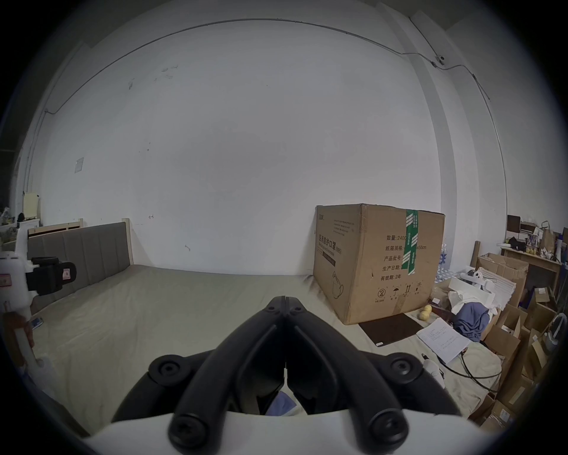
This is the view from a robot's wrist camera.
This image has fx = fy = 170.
Prompt: Is the surface at <302, 260> in excess of 61 centimetres from the lens? Write 1 for yes and 0 for no.
Response: 1

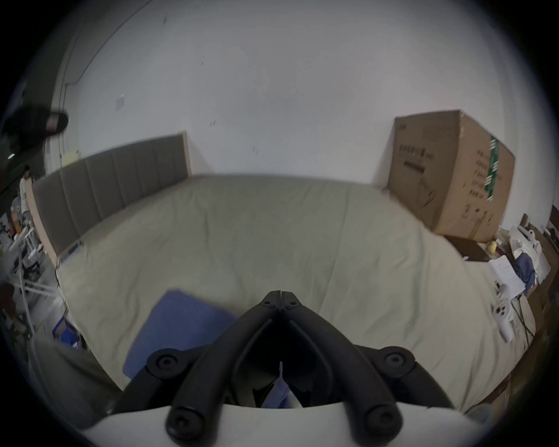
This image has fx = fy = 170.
Prompt: Is the surface at <297, 190> in excess of 40 centimetres from the lens? Write 1 for yes and 0 for no.
Response: 1

